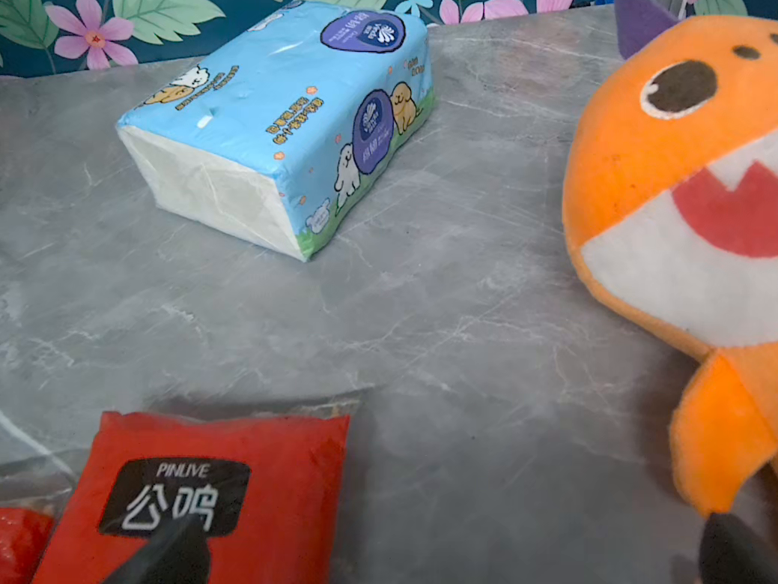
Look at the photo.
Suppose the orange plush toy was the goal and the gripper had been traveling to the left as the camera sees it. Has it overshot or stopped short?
Overshot

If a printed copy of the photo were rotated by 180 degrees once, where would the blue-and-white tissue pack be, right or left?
Right

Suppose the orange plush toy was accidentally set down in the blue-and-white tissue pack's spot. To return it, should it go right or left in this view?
Right

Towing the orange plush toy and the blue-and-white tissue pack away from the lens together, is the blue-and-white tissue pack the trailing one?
No

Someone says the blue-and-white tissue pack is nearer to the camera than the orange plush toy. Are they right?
No

